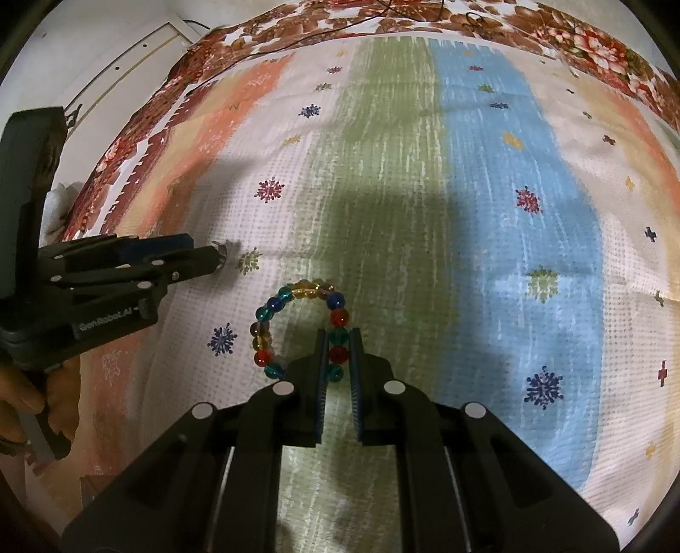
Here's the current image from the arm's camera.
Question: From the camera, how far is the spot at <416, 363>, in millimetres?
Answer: Depth: 123 millimetres.

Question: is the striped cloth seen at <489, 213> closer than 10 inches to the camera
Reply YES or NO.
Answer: YES.

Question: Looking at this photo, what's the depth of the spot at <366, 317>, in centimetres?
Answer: It's roughly 13.9 centimetres from the lens.

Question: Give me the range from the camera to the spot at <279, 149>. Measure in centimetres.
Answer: Somewhere near 21.5 centimetres.

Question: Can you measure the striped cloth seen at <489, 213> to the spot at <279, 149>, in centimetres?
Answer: approx 18.3 centimetres

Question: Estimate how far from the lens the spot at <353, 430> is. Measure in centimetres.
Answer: Estimated at 11.6 centimetres.

